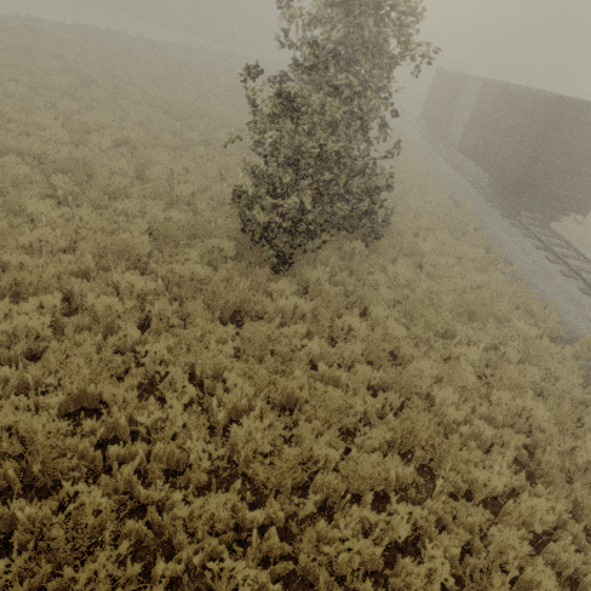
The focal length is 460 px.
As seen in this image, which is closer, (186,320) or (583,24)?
(186,320)

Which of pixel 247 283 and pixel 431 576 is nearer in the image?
pixel 431 576

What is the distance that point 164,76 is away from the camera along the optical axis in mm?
24024

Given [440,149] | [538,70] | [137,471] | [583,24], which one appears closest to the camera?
[137,471]

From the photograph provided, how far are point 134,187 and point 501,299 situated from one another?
894 cm

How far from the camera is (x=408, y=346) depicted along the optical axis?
26.1 ft

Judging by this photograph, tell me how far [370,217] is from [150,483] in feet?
26.3

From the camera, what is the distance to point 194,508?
4899mm

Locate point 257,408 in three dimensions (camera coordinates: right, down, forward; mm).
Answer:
(-429, 1365, 5808)

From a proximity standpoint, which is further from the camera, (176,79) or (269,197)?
(176,79)

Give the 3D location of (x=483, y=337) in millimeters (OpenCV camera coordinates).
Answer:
(3926, 864, 9200)

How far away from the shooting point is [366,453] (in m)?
6.17

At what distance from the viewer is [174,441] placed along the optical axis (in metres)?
5.38

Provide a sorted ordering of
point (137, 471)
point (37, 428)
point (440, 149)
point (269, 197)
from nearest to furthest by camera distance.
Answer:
point (37, 428)
point (137, 471)
point (269, 197)
point (440, 149)

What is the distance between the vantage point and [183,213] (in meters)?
10.6

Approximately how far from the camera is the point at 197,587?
15.1 ft

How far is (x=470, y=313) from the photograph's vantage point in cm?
1045

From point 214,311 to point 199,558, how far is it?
12.9 ft
